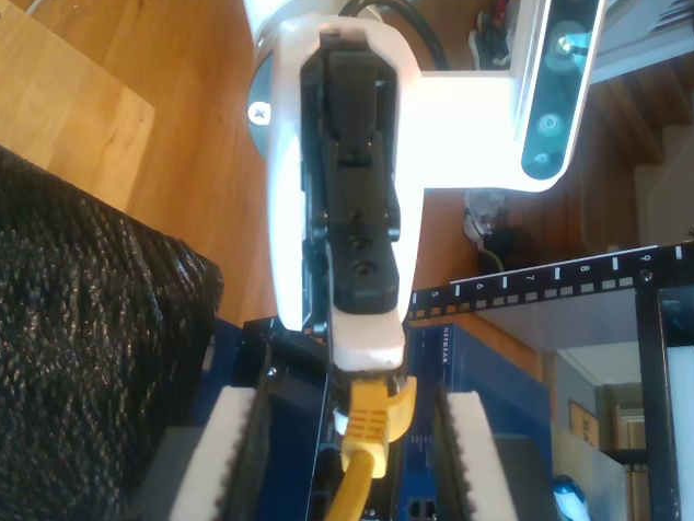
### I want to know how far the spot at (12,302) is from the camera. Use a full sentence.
In camera coordinates, the spot at (12,302) has a depth of 48.5 centimeters.

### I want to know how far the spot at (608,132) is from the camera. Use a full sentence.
In camera coordinates, the spot at (608,132) has a depth of 441.0 centimeters.

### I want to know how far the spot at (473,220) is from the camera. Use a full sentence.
In camera coordinates, the spot at (473,220) has a depth of 386.6 centimeters.

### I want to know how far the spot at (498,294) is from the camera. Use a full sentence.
In camera coordinates, the spot at (498,294) has a depth of 55.9 centimeters.

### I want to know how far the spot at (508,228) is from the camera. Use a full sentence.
In camera coordinates, the spot at (508,228) has a depth of 359.7 centimeters.

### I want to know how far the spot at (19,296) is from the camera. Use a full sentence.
In camera coordinates, the spot at (19,296) has a depth of 48.9 centimeters.

